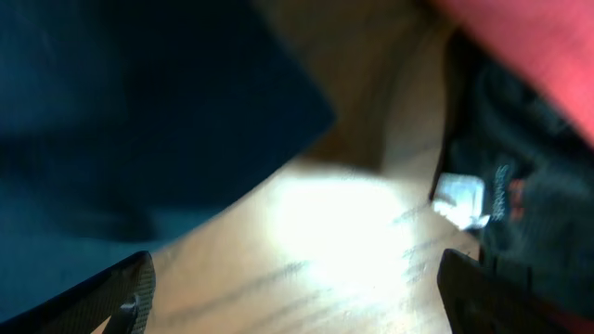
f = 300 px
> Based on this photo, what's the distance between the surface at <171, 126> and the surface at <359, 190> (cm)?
Approx. 8.2 cm
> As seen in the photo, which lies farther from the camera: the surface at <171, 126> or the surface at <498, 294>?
The surface at <171, 126>
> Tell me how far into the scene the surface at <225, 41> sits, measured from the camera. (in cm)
Approx. 11.2 cm
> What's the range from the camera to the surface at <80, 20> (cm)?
Approx. 11.1 cm
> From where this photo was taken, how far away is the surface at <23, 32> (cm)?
Approx. 11.2 cm
